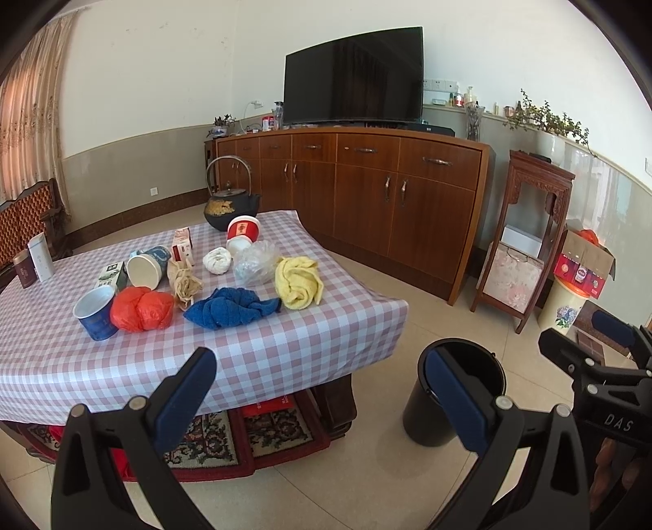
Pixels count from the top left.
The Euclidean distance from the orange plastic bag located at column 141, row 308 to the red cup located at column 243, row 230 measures 0.251 meters.
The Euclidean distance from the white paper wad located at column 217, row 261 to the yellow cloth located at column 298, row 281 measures 0.178 meters.
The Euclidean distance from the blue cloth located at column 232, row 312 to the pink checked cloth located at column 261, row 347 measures 0.055 meters.
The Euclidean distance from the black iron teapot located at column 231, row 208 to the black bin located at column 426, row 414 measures 0.669 meters.
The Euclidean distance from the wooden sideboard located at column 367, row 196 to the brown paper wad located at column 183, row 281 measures 1.099 meters.
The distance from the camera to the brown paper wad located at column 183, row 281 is 0.320 meters.
